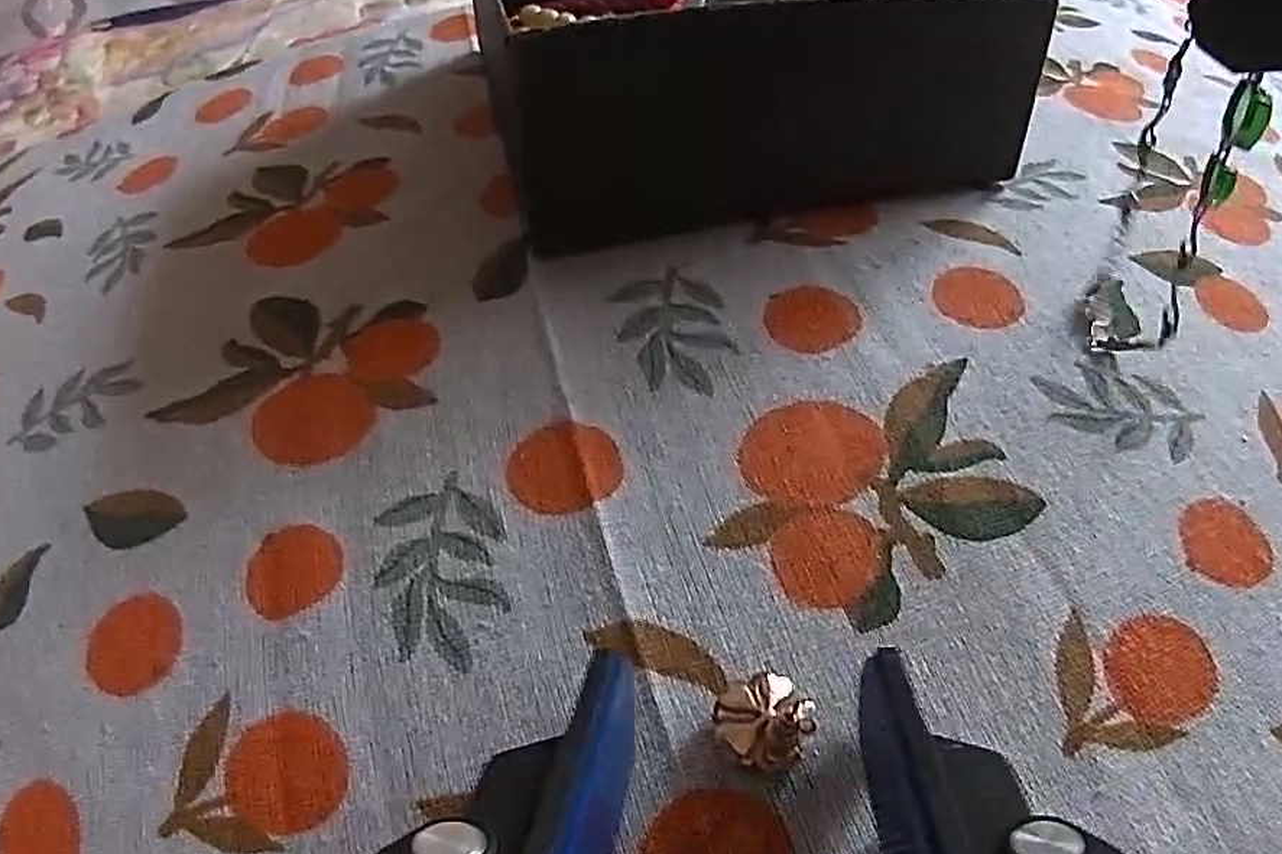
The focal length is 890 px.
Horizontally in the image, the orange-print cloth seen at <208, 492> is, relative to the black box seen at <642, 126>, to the left.
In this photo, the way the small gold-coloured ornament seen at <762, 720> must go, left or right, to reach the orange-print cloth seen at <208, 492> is left.
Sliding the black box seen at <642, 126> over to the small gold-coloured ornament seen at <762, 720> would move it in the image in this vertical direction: down.
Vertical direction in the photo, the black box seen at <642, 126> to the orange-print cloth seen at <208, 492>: down.
